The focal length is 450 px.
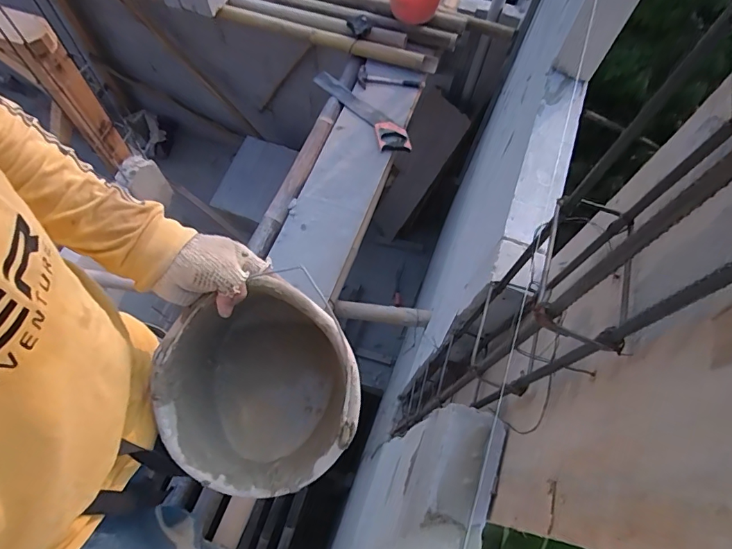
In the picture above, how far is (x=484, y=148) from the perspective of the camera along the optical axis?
1.874 metres

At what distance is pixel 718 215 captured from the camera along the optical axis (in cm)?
30.4

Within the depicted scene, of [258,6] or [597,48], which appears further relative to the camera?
[258,6]

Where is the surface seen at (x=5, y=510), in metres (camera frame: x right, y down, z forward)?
(-0.260, 0.170, 0.318)

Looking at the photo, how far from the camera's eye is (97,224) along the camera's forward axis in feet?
1.372

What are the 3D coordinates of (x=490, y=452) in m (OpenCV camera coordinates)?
(0.156, 0.223, 0.566)

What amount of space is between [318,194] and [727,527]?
4.665 feet

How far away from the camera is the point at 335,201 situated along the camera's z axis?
1541 mm

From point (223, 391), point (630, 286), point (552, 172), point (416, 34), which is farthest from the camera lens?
point (416, 34)

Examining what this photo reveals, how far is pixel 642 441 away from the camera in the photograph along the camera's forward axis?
31.7cm

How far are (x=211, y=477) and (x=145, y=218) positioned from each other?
1.015ft

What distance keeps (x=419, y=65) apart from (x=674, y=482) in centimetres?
175.3

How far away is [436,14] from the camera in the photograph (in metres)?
1.781

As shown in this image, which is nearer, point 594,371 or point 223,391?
point 594,371

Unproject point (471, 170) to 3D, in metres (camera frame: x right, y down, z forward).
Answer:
(0.460, -0.453, 1.975)

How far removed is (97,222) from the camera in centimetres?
41.8

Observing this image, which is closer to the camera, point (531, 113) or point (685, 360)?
point (685, 360)

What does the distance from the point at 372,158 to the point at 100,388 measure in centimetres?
139.7

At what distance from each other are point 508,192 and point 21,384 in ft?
5.816

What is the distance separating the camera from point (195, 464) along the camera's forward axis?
523mm

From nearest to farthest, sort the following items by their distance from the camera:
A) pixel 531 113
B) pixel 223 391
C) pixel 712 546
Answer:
pixel 712 546 → pixel 223 391 → pixel 531 113

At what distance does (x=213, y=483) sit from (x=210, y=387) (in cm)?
12.2

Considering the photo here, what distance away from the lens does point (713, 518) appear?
22.8 cm
